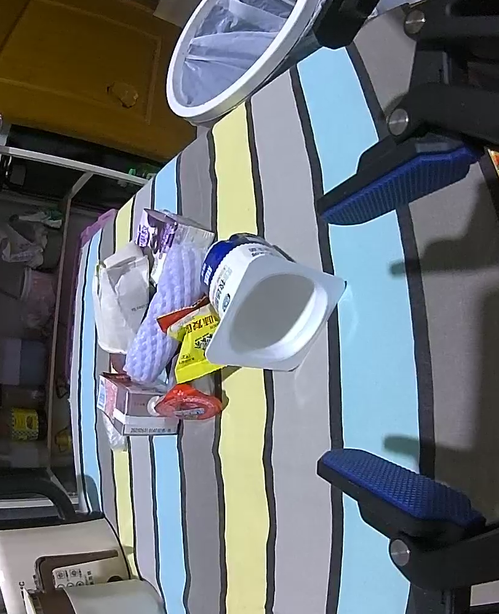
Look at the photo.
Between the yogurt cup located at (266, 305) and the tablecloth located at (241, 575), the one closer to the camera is the yogurt cup.
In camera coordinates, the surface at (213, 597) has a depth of 23.9 centimetres.
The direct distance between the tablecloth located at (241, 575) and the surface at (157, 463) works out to 13.8 centimetres.
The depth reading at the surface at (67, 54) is 102.8 centimetres.
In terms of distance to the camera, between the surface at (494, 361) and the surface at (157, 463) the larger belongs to the surface at (157, 463).
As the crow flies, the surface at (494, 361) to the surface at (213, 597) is 27.0 centimetres.
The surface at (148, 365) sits 27.7 centimetres from the camera.
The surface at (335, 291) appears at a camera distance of 19.8 centimetres.
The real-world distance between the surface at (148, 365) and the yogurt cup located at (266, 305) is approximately 13.1 centimetres.
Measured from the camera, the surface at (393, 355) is 17.3 centimetres away.
